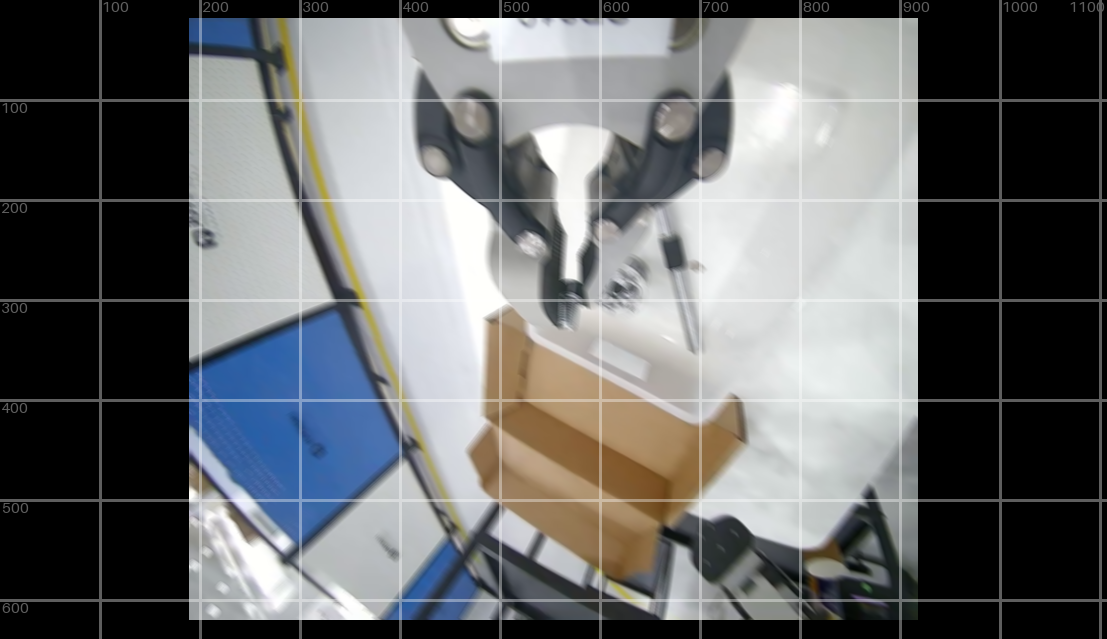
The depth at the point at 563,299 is 12 cm.
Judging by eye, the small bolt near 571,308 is 12 cm from the camera.
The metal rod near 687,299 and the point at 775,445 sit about 22 cm from each other.
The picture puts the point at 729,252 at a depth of 26 cm.
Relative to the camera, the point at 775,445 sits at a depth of 32 cm.
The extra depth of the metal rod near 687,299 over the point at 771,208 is 6 cm.
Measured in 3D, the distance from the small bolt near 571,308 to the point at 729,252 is 22 cm.
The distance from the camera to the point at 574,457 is 47 cm.
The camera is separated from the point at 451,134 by 6 cm.
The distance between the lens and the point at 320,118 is 123 cm.
